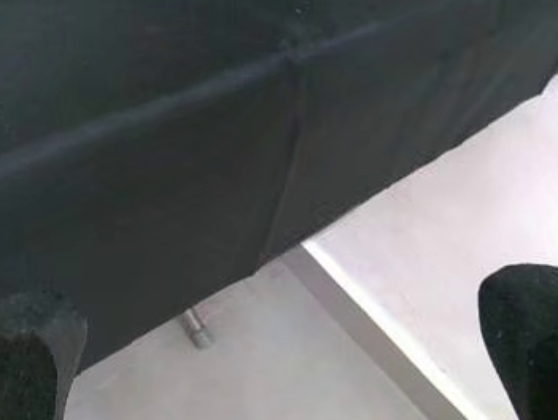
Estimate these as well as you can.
Operator: distance camera pixel (323, 309)
Use a full sentence.
Robot: From where the picture was taken, pixel (323, 309) is about 101.7 cm away.
Operator: depth from camera for pixel (94, 178)
Use a full sentence.
Robot: The camera is separated from pixel (94, 178) by 20.2 cm.
Operator: Find out if pixel (31, 193) is farther than 30 cm from the camera
Answer yes or no.
Robot: No.
Operator: Report the depth value at pixel (183, 153). Use a full sentence.
Robot: In this image, the depth of pixel (183, 153) is roughly 22.3 cm.
Operator: Estimate the distance between the camera and pixel (202, 7). Use a full sentence.
Robot: The camera's distance to pixel (202, 7) comes out to 23.6 cm.
